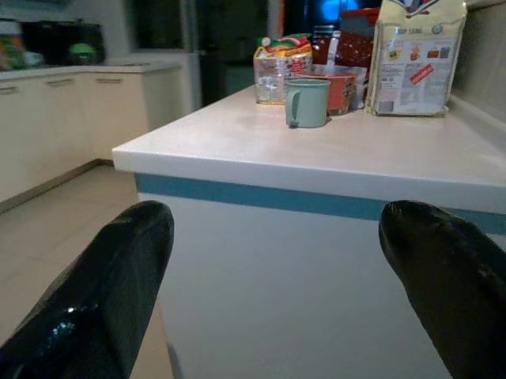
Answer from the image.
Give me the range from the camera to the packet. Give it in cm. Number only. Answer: 60.0
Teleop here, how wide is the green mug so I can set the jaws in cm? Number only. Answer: 7.6
